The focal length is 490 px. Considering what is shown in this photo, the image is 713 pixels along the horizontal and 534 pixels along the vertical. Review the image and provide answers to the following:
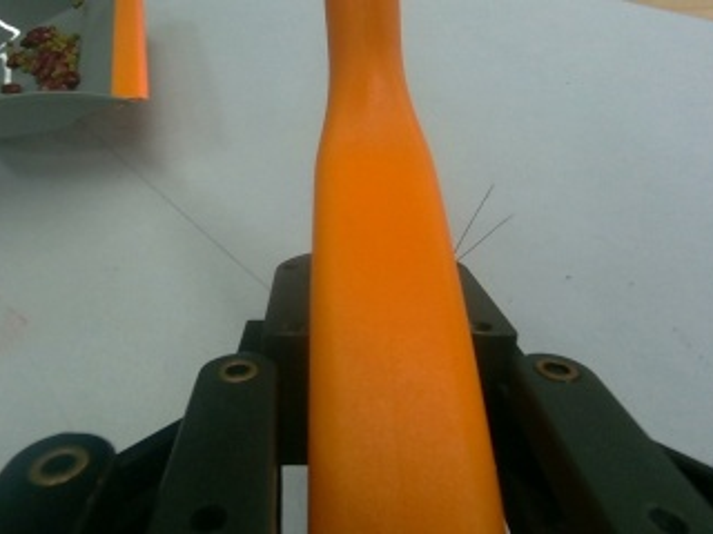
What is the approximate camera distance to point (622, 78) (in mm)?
268

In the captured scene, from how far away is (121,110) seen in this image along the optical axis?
1.004 ft

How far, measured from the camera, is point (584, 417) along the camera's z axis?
64 mm

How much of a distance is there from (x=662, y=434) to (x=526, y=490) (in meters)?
0.11

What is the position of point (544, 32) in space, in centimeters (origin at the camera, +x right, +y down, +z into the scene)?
(11.6, -14.5, 30.6)

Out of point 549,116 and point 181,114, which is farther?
point 181,114

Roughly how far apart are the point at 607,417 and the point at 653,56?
284 mm

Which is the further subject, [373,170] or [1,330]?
[1,330]

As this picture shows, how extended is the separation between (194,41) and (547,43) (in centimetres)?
24.3

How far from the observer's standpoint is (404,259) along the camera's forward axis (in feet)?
0.27

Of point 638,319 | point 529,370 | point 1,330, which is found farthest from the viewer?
point 1,330

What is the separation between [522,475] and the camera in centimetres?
7.0

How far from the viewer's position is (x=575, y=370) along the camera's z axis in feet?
0.25

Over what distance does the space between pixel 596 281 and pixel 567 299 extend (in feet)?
0.05

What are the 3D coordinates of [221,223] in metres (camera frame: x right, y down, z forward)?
(-0.066, -0.021, 0.231)

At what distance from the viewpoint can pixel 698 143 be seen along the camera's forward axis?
232 mm

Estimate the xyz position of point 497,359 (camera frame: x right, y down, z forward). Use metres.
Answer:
(0.023, 0.015, 0.081)

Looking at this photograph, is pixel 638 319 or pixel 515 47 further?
pixel 515 47

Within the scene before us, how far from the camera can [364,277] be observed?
0.260ft

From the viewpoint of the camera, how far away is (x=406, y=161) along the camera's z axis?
3.63 inches

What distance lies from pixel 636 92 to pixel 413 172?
22.8cm

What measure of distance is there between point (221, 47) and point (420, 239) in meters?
0.32

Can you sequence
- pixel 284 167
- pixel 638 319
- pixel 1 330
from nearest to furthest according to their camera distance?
pixel 638 319 < pixel 1 330 < pixel 284 167
